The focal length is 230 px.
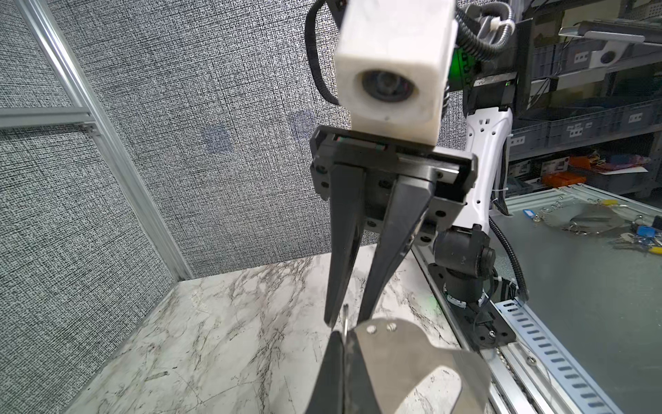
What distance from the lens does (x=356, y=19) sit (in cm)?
6.4

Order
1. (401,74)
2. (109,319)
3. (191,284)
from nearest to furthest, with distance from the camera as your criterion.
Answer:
(401,74), (109,319), (191,284)

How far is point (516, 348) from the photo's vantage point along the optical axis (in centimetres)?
35.1

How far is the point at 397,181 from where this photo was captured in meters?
0.13

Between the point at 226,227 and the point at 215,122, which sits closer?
the point at 215,122

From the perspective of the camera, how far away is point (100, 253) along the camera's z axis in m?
0.56

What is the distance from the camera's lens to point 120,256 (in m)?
0.60

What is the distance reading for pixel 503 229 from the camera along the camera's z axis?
609 millimetres

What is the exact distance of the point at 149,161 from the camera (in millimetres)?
639

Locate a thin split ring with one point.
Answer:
(345, 317)

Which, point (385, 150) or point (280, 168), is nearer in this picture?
point (385, 150)

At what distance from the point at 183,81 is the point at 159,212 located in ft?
1.20

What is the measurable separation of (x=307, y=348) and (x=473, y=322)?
292mm

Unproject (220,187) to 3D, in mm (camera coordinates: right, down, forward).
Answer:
(-349, -69, 671)

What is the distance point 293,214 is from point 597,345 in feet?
2.17

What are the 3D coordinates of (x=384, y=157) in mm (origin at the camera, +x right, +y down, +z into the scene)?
(25, -30, 134)

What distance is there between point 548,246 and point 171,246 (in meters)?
1.02

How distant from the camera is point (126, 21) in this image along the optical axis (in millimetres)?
516
